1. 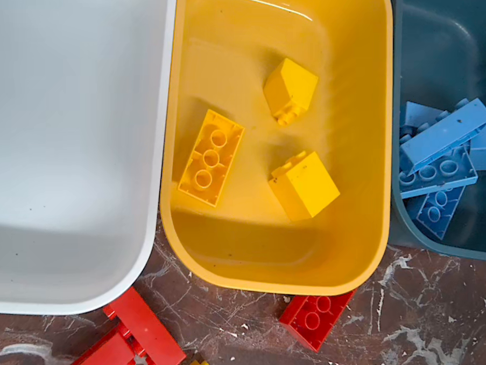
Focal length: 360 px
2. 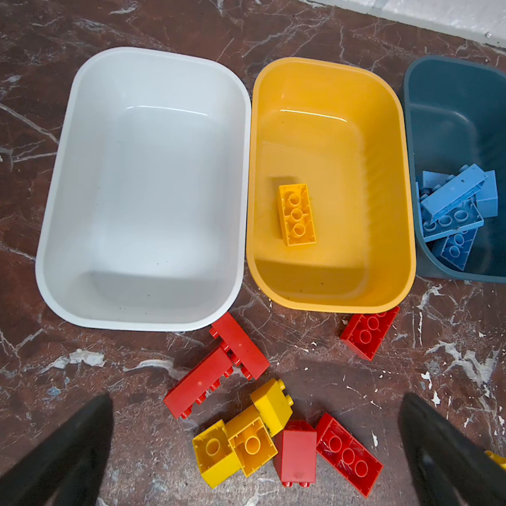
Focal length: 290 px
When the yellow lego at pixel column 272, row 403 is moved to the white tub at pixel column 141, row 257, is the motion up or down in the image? up
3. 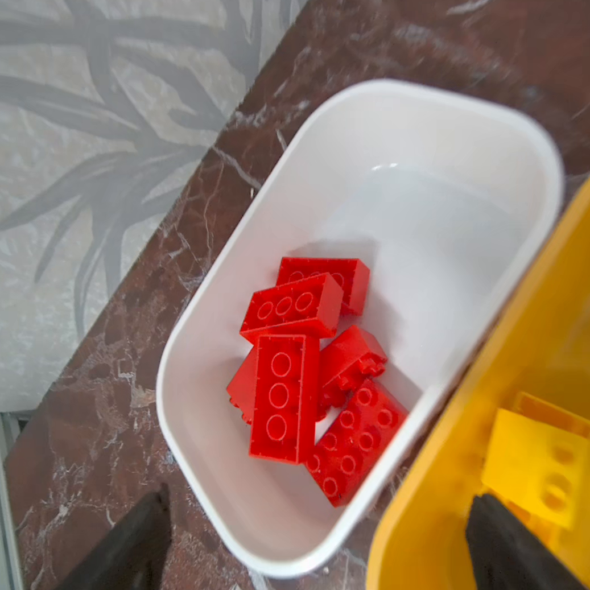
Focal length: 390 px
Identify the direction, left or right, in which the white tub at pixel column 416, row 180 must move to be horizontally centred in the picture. left
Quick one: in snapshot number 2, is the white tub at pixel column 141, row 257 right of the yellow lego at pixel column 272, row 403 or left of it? left
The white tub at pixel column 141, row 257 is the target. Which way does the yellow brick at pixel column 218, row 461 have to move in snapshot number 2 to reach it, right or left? left
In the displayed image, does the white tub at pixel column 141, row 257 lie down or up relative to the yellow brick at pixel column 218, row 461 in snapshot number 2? up
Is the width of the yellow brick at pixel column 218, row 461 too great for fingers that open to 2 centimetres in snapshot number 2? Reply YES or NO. YES
